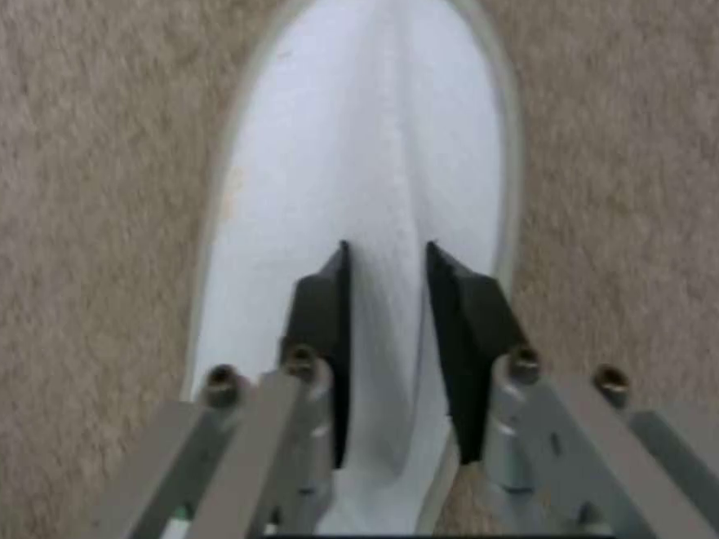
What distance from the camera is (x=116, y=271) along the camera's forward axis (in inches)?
6.56

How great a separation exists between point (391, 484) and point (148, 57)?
16.8 centimetres

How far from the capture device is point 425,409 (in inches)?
5.19

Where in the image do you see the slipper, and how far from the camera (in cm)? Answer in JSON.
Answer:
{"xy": [370, 146], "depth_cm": 13.9}

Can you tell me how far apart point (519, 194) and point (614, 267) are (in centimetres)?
3.6

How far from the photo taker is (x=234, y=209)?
0.520ft

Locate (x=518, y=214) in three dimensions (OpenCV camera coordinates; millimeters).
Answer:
(56, -15, 138)

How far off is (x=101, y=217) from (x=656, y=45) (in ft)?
0.73

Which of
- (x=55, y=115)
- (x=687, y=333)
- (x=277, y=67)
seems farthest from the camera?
(x=55, y=115)

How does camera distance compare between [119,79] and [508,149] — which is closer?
[508,149]

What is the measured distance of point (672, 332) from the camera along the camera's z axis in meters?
0.13

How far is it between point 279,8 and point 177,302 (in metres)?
0.10

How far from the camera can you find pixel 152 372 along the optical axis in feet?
0.52

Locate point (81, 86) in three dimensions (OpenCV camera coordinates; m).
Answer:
(-0.127, -0.063, 0.178)

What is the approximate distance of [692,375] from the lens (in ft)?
0.42

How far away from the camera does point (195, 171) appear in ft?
0.54

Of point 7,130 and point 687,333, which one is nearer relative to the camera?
point 687,333

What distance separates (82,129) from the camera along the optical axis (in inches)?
6.93
